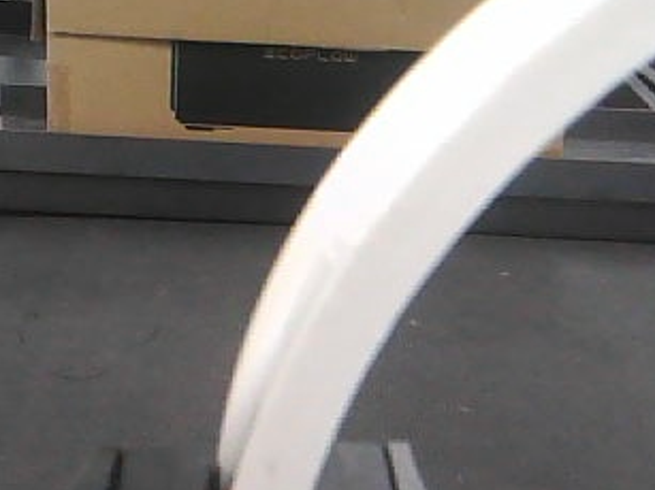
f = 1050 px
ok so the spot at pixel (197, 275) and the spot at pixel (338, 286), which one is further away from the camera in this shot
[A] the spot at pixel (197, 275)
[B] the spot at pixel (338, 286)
A
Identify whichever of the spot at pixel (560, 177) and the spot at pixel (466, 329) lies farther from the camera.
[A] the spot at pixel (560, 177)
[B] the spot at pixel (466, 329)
A
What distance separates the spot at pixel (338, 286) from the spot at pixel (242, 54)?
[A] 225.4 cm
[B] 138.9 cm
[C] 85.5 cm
C
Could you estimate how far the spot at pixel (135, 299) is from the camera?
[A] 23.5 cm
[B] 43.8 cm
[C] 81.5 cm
C
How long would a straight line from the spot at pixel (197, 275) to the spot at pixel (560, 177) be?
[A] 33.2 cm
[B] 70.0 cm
A
